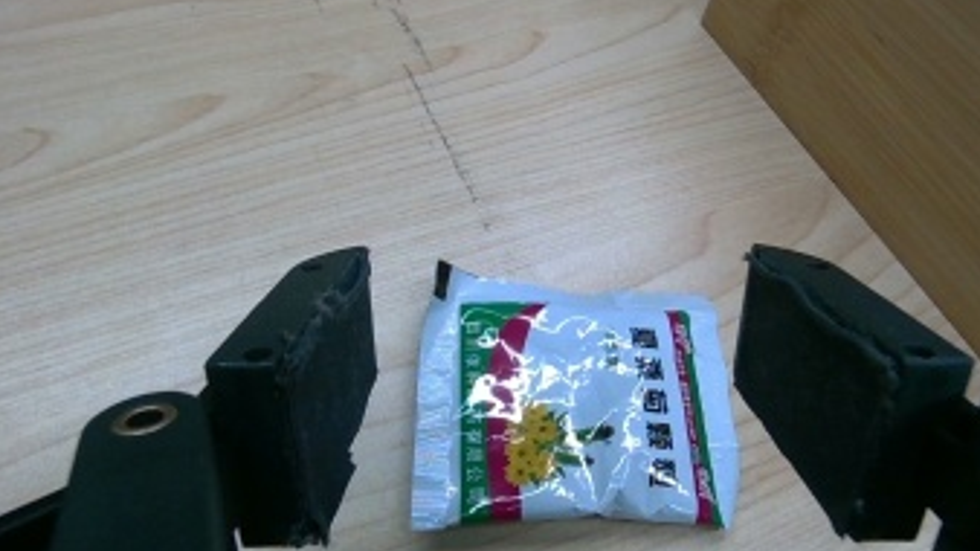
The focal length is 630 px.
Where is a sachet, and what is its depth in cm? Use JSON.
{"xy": [572, 416], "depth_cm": 15.6}
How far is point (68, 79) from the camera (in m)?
0.20
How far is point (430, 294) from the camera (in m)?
0.18
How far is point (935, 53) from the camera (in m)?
0.17
